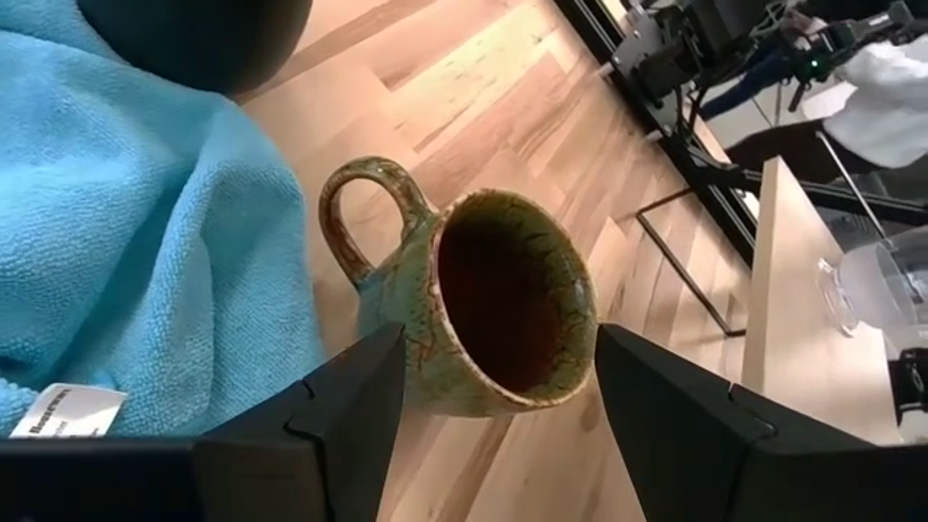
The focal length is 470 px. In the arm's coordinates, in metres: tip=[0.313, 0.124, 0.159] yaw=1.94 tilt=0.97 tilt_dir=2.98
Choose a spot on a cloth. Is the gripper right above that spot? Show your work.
Cloth: pixel (155, 297)
Going straight down, the gripper lands at: (282, 423)
Gap right in the picture ≈ -0.069 m
Gap up in the picture ≈ 0.040 m
Picture right, in the arm's axes = (cos(yaw), sin(yaw)) = (cos(1.94), sin(1.94)) = (-0.361, 0.933)
Picture up, in the arm's axes = (-sin(yaw), cos(yaw)) = (-0.933, -0.361)
Move = gap right * picture right + gap up * picture up = -0.069 * (-0.361, 0.933) + 0.040 * (-0.933, -0.361) = (-0.012, -0.079) m
Goal = tip + move = (0.313, 0.124) + (-0.012, -0.079) = (0.301, 0.045) m
Length of the move = sqrt((-0.012)^2 + (-0.079)^2) = 0.080 m
Lined up (within 0.02 m)? 0.080 >= 0.02, so no
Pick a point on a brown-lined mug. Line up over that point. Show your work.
Brown-lined mug: pixel (482, 282)
Going straight down, the gripper lands at: (282, 423)
Gap right in the picture ≈ 0.084 m
Gap up in the picture ≈ 0.079 m
Picture right, in the arm's axes = (cos(yaw), sin(yaw)) = (cos(1.94), sin(1.94)) = (-0.361, 0.933)
Picture up, in the arm's axes = (-sin(yaw), cos(yaw)) = (-0.933, -0.361)
Move = gap right * picture right + gap up * picture up = 0.084 * (-0.361, 0.933) + 0.079 * (-0.933, -0.361) = (-0.104, 0.050) m
Goal = tip + move = (0.313, 0.124) + (-0.104, 0.050) = (0.209, 0.174) m
Length of the move = sqrt((-0.104)^2 + 0.050^2) = 0.115 m
Lined up before moving (within 0.02 m)? 0.115 >= 0.02, so no
